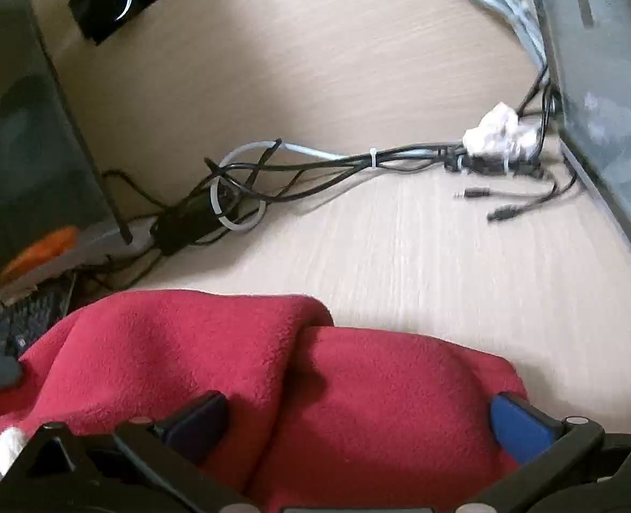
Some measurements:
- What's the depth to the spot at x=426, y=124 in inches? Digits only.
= 15.7
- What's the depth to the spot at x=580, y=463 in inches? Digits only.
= 2.4
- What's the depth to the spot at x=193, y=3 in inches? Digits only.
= 14.9
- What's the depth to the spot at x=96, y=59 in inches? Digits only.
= 16.9
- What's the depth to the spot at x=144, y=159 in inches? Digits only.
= 19.8
